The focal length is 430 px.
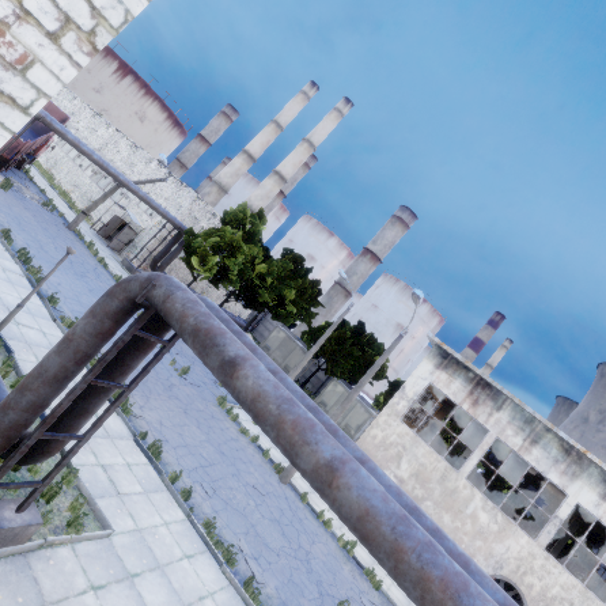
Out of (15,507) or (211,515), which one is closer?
(15,507)

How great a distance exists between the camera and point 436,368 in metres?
23.8

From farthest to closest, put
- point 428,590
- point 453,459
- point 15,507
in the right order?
point 453,459 → point 15,507 → point 428,590

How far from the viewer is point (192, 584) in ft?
35.2

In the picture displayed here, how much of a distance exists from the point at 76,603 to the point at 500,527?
18.8m

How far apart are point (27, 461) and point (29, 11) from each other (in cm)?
725

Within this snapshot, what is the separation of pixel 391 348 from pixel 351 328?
32.5 meters

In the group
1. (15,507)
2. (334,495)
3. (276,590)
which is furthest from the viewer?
(276,590)

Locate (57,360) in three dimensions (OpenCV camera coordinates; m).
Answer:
(-3.84, 0.86, 7.15)

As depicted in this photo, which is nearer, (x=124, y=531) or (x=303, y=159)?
(x=124, y=531)

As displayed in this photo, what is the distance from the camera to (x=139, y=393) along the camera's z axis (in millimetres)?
17134

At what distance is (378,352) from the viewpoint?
165ft

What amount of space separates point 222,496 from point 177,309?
1065 cm

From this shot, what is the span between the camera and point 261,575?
13.0 m

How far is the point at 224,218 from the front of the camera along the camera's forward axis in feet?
106

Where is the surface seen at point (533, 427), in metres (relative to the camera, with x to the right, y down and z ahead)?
(11.34, 5.99, 21.43)

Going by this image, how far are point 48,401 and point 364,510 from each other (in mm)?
5358

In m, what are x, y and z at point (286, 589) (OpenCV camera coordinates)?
(-0.44, 8.19, 13.47)

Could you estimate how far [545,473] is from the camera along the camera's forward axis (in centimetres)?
2073

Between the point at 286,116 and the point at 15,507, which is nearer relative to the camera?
the point at 15,507

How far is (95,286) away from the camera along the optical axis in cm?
2444

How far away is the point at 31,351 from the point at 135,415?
3.78 m

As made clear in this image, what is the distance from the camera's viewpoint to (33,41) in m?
4.08
